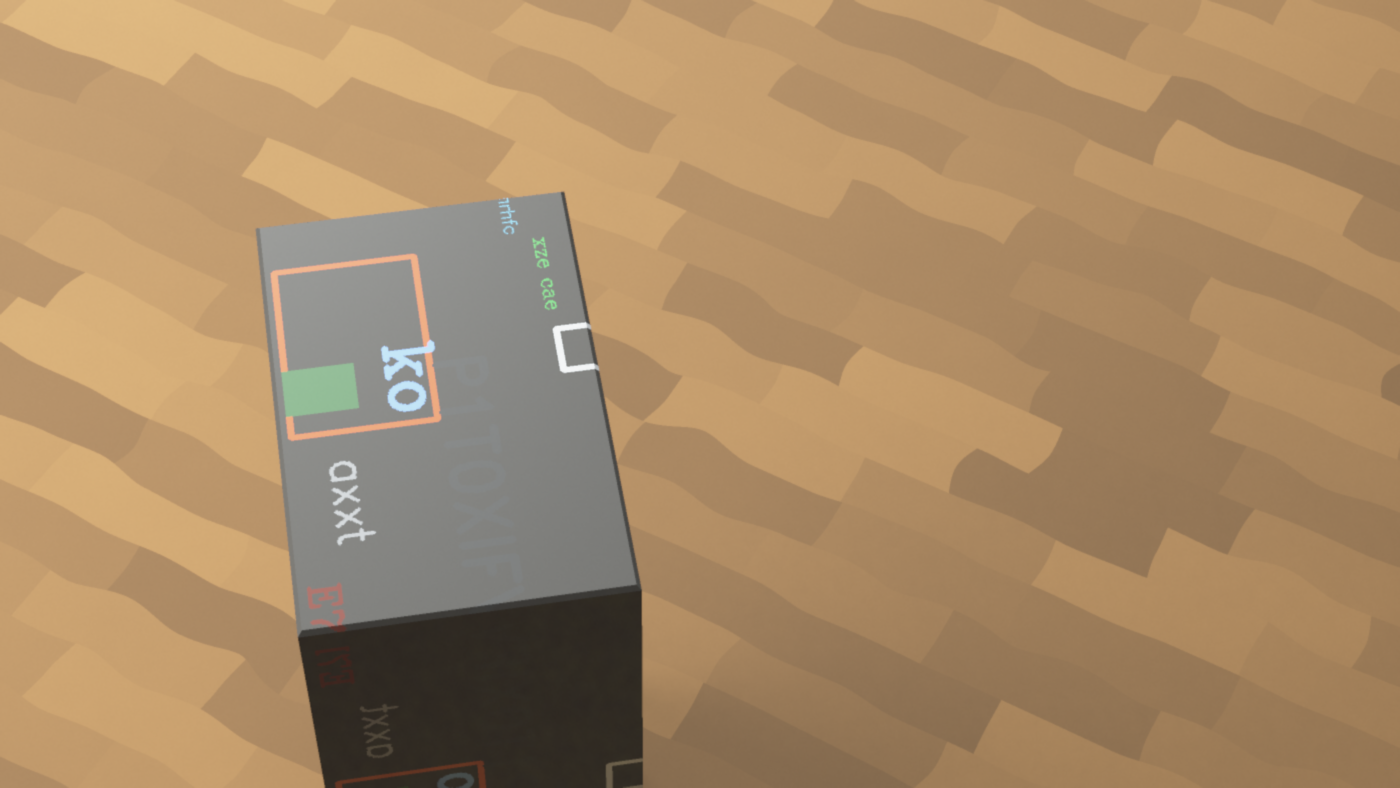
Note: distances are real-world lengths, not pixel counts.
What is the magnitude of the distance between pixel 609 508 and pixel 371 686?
5.0 cm

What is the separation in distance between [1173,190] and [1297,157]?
0.04 meters

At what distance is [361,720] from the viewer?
0.49m

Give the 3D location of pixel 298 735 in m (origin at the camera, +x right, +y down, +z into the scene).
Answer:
(-0.092, 0.078, 0.647)

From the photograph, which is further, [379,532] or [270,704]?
[270,704]

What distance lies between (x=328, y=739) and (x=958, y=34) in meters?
0.37

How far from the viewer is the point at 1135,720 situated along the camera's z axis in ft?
2.14

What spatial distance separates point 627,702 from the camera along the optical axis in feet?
1.63

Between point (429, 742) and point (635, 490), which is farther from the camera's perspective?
point (635, 490)

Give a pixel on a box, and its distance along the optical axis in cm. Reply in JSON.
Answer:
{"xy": [453, 501], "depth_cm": 48.0}

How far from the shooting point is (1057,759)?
0.65 meters

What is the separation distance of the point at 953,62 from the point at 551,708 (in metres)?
0.34

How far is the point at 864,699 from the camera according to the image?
0.65m

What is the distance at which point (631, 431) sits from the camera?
0.70 meters

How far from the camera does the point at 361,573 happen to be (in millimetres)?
470

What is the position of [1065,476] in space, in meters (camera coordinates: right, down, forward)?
(0.090, 0.020, 0.695)

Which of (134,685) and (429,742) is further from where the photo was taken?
(134,685)

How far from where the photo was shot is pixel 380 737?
19.36 inches
